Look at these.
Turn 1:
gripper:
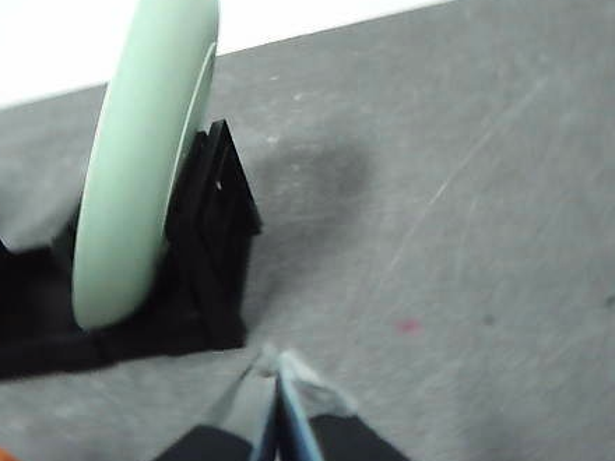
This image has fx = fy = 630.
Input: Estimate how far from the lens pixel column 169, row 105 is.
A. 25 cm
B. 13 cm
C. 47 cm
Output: A
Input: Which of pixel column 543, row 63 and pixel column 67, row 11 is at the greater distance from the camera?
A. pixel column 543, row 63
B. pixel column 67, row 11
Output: B
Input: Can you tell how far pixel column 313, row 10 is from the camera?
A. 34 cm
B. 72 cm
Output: B
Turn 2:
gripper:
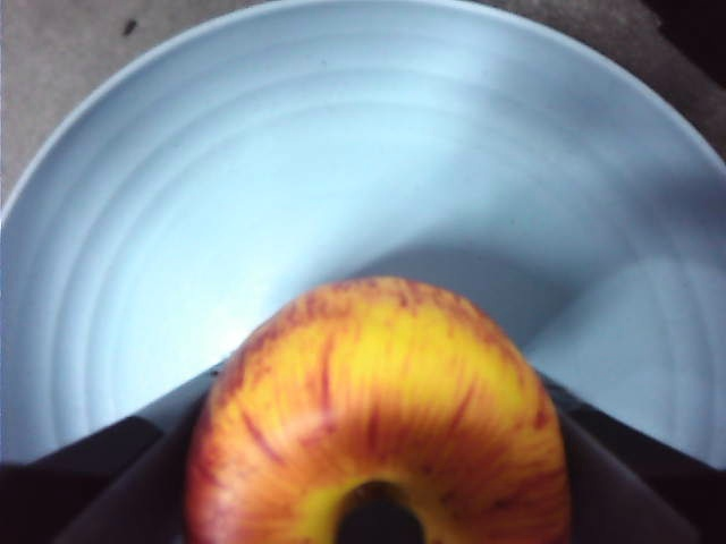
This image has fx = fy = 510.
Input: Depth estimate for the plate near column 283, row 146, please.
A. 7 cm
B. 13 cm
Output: B
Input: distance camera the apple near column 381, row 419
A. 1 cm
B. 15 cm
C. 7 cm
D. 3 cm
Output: C
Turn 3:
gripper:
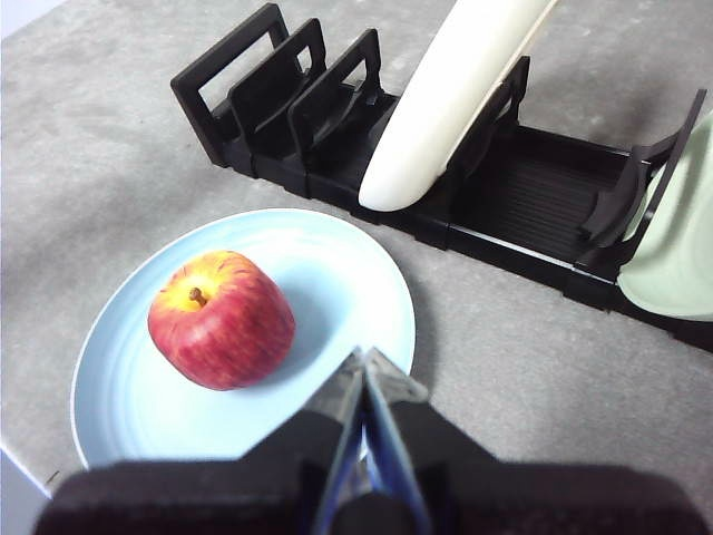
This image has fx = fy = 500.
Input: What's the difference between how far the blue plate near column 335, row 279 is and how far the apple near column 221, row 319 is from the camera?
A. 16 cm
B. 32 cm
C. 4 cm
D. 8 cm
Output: D
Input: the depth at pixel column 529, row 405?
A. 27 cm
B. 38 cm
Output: A
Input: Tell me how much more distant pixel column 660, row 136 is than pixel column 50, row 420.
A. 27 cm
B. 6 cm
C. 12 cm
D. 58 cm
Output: B
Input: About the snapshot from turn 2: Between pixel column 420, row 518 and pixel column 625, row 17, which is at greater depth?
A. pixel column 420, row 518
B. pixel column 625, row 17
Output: B
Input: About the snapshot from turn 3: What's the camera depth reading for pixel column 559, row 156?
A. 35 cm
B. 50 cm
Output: A
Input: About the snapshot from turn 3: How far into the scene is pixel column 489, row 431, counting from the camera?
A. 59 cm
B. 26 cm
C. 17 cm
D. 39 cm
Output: B
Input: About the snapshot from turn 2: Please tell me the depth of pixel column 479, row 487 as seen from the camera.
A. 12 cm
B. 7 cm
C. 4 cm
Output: B
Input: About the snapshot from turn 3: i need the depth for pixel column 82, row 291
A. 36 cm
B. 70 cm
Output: A
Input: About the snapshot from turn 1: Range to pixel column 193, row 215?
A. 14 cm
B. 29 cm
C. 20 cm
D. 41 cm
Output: B
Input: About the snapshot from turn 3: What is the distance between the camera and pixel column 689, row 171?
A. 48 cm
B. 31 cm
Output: B
